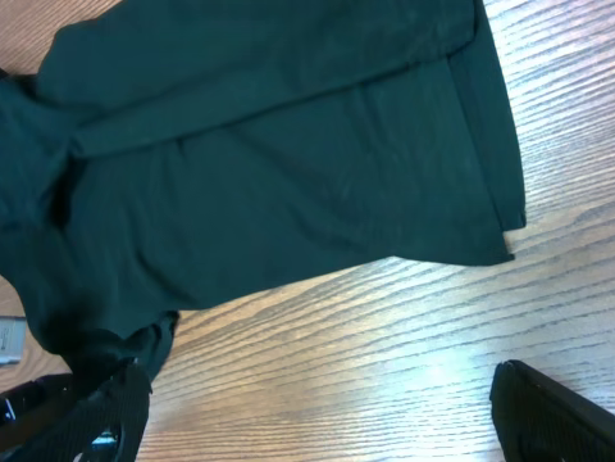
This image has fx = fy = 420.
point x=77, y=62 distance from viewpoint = 38.4cm.
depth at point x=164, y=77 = 35.5cm.
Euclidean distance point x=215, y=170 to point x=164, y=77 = 8.9cm.
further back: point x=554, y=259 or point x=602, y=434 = Point x=554, y=259.
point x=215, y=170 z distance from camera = 35.9cm.
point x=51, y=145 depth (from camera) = 40.2cm.
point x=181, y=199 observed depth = 37.8cm.
